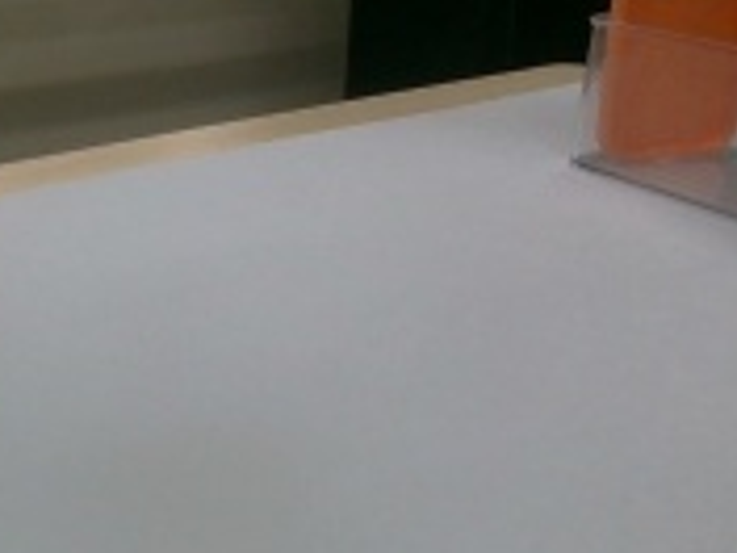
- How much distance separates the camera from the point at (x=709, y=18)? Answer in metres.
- ~0.500 m.
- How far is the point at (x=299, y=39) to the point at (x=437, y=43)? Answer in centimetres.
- ~42.5 cm.
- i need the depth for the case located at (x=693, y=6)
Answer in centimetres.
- ~49.5 cm.
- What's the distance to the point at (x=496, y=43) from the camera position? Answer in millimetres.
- ~1620 mm.
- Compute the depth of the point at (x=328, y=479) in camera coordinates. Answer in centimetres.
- ~25.0 cm.
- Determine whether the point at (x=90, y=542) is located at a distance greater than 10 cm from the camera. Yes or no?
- Yes.
